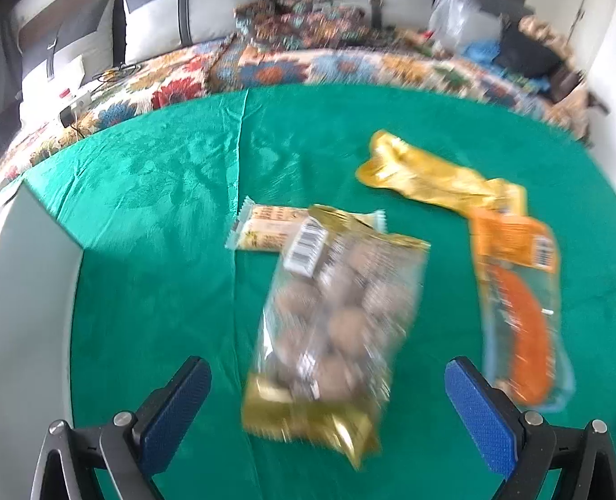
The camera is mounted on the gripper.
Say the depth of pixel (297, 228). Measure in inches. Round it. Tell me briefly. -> Pixel (297, 228) sits 6 in from the camera.
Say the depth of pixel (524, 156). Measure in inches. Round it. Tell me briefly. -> Pixel (524, 156) sits 12 in from the camera.
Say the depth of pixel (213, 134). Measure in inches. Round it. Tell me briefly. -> Pixel (213, 134) sits 11 in from the camera.
